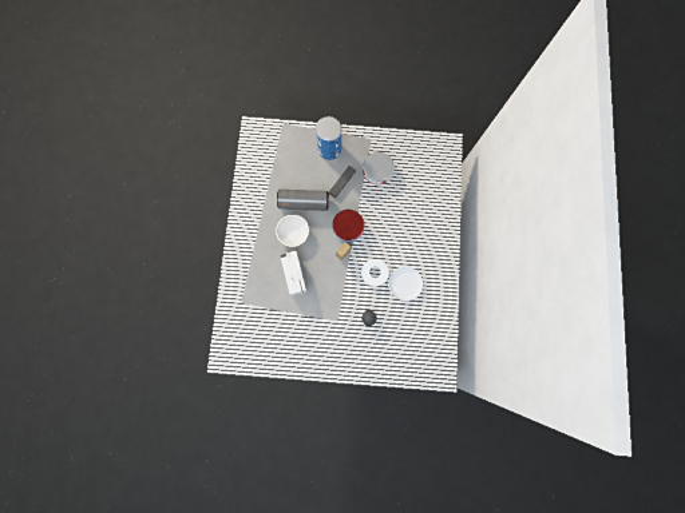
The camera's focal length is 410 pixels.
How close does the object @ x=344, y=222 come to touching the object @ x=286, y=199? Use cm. 2.7 cm
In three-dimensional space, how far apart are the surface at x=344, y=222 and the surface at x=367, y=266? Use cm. 12.9 cm
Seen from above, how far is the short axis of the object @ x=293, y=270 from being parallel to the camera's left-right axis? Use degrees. 20 deg
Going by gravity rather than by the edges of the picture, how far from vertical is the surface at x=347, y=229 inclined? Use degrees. 90 deg
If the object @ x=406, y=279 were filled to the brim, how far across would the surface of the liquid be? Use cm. 8.6 cm
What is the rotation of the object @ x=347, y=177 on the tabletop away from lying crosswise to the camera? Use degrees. 54 deg
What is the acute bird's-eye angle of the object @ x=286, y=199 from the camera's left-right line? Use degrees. 2 deg
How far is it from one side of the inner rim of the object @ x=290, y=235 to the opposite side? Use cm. 8.0 cm
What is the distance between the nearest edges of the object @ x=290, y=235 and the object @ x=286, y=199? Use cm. 1.6 cm
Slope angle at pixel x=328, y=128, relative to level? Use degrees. 0 deg
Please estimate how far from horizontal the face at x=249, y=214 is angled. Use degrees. 0 deg
